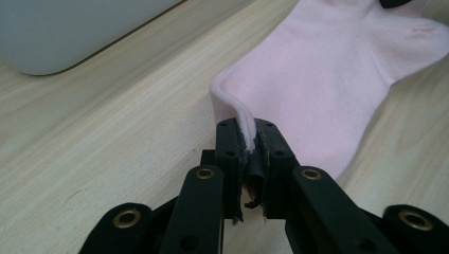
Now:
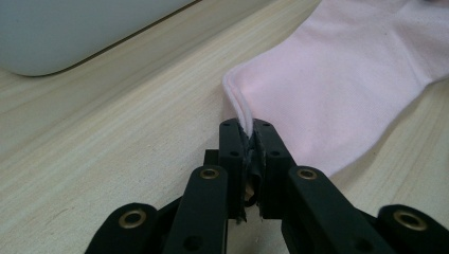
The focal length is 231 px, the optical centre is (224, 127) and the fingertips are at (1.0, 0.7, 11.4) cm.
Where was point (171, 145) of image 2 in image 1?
[165, 135]
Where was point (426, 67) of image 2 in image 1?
[389, 69]
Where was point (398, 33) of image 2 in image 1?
[366, 36]
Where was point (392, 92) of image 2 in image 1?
[365, 93]
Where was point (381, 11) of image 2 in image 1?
[351, 15]
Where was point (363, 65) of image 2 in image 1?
[340, 65]
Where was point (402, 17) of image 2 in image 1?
[368, 23]
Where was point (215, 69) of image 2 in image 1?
[204, 66]
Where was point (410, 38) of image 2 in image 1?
[375, 42]
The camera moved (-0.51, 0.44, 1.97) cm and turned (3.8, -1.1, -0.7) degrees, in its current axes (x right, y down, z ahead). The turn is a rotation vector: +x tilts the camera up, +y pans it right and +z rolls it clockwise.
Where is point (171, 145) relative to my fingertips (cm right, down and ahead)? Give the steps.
Match in image 1: (165, 135)
Lens distortion: small
Without the rotation = (165, 135) rotated by (-3.8, 1.1, 0.7) degrees = (169, 150)
Shift in y = 150 - 145 = 5 px, too small to triangulate
Estimated depth: about 11.9 cm
Right of the camera = (x - centre x) * depth / focal length = (171 - 224) * 11.9 / 231 = -2.7 cm
Down from the camera = (y - centre y) * depth / focal length = (145 - 127) * 11.9 / 231 = 0.9 cm
Offset = (right, down, depth) - fingertips = (-2.7, 0.9, 11.9) - (1.0, 0.7, 11.4) = (-3.7, 0.2, 0.5) cm
Between the fingers? maybe
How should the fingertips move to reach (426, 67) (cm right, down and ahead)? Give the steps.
Match in image 1: (389, 69)
Lens distortion: small
Without the rotation = (389, 69) rotated by (-3.8, 1.1, 0.7) degrees = (394, 86)
Shift in x = 394 - 426 = -32 px
Pixels from centre = 394 - 224 = 170 px
Depth = (focal length * move right - pixels from centre * move ahead) / shift = (231 * (-0.51) - 170 * 1.97) / (-32) = (-117.81 - 334.9) / (-32) = -452.71 / (-32) = 14.1 cm
Right of the camera: about 12.5 cm
Down from the camera: about -3.7 cm
Offset = (right, down, depth) - fingertips = (12.5, -3.7, 14.1) - (1.0, 0.7, 11.4) = (11.5, -4.4, 2.7) cm
Between the fingers? no
